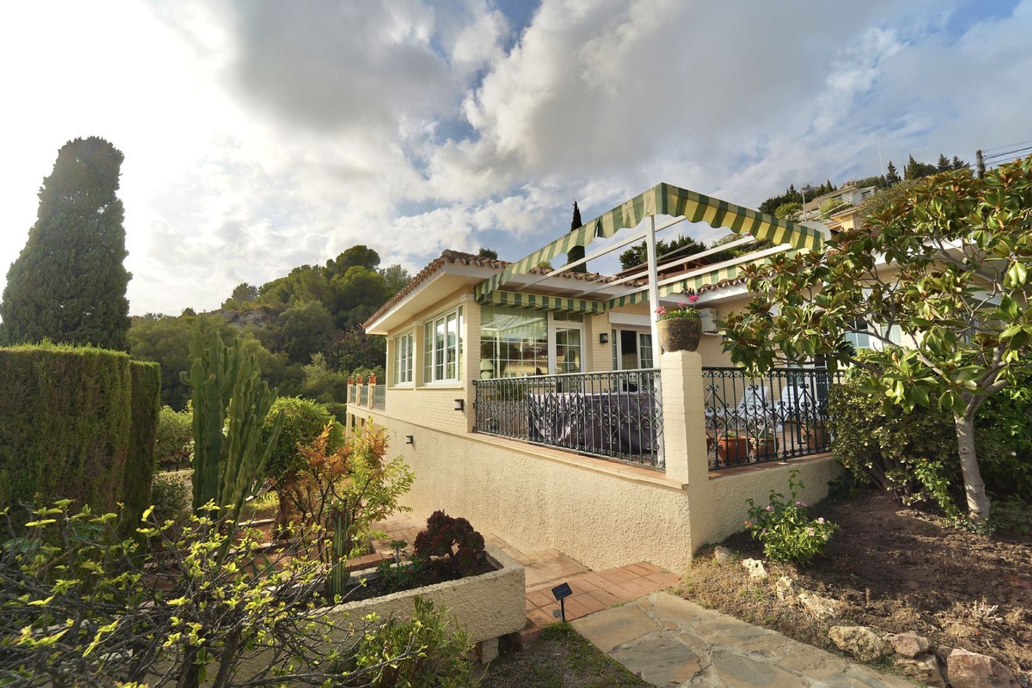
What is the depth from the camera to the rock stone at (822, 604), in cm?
319.8
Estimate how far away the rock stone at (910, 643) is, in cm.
275.0
